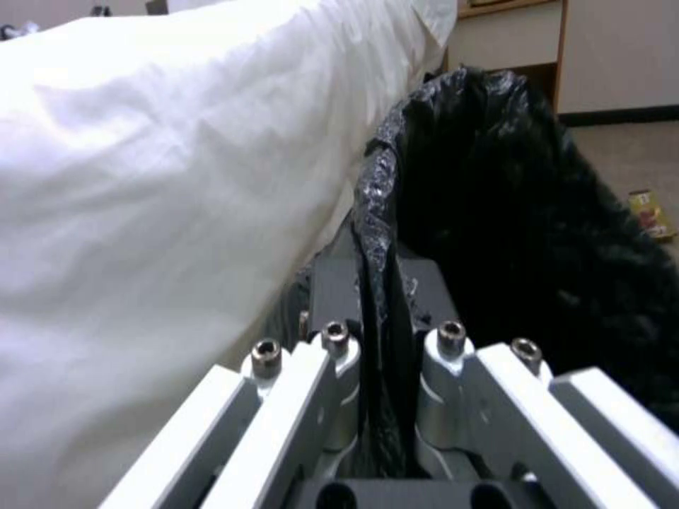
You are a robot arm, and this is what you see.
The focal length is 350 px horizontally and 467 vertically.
how far the spot at pixel (310, 396) from the spot at pixel (426, 65)
(1) 45 in (2) 10 in (3) 21 in
Answer:
1
In terms of distance from the camera, does the spot at pixel (159, 77) exceed the spot at pixel (448, 357)?
(1) No (2) Yes
Answer:
2
Estimate depth: the spot at pixel (91, 39).
(1) 1 in (2) 3 in (3) 11 in (4) 5 in
Answer:
3
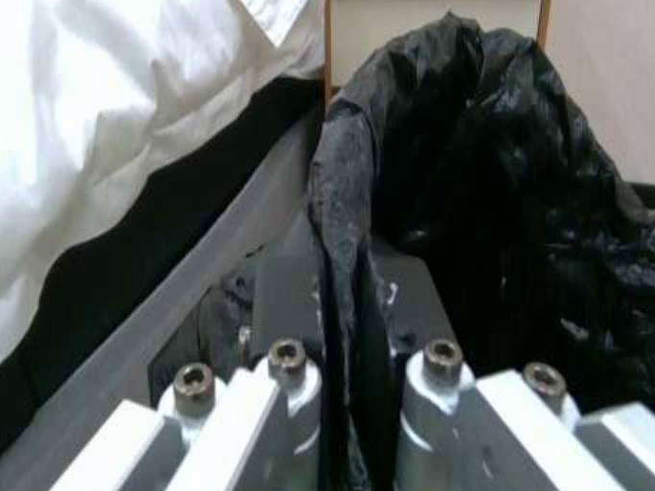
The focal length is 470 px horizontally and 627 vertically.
how far the spot at pixel (38, 124) from the spot at pixel (167, 118)
(1) 7 in (2) 15 in
Answer:
1
In terms of distance from the camera, does the spot at pixel (46, 109) exceed the spot at pixel (167, 118)?
(1) No (2) Yes
Answer:
1
Estimate depth: the spot at pixel (9, 225).
(1) 12 in (2) 7 in
Answer:
1
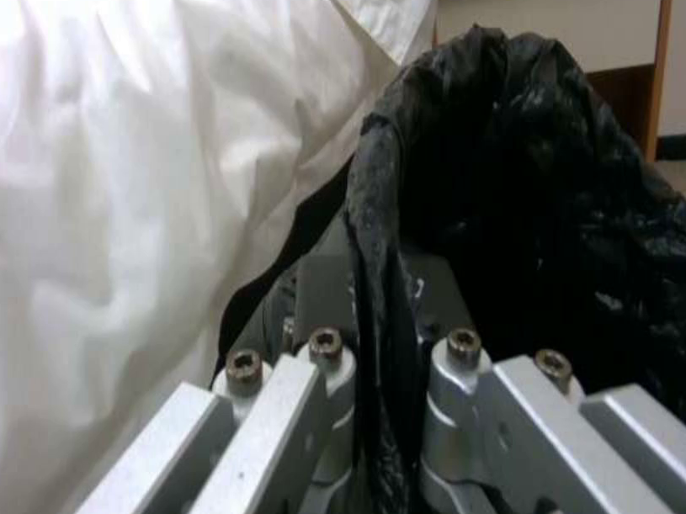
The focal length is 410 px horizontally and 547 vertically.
how far the spot at pixel (353, 283) from the spot at pixel (288, 92)
(1) 26 in (2) 49 in (3) 93 in (4) 14 in
Answer:
4
In terms of distance from the camera, does the spot at pixel (245, 265) exceed the spot at pixel (105, 80)?
(1) Yes (2) No
Answer:
1
Estimate depth: the spot at pixel (288, 92).
(1) 8 in (2) 17 in (3) 4 in (4) 36 in
Answer:
2
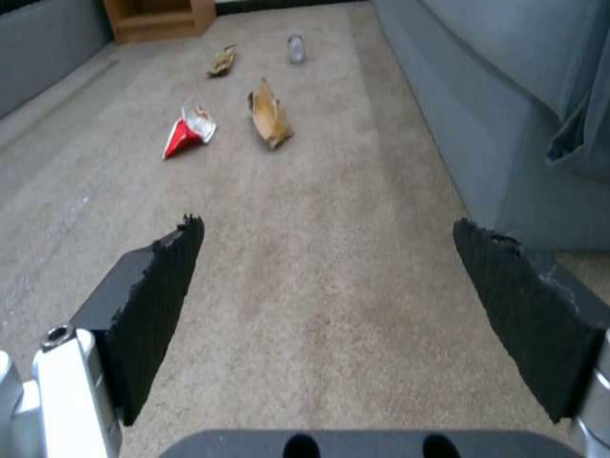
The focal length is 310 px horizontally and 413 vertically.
how far the spot at pixel (436, 405) from the spot at pixel (95, 147)
(1) 123 in (2) 52 in (3) 80 in (4) 34 in
Answer:
4
In terms of distance from the camera, does the spot at pixel (436, 405) exceed the spot at pixel (197, 113)?
(1) Yes (2) No
Answer:
2
Estimate depth: the spot at pixel (95, 147).
(1) 65 in (2) 31 in
Answer:
2
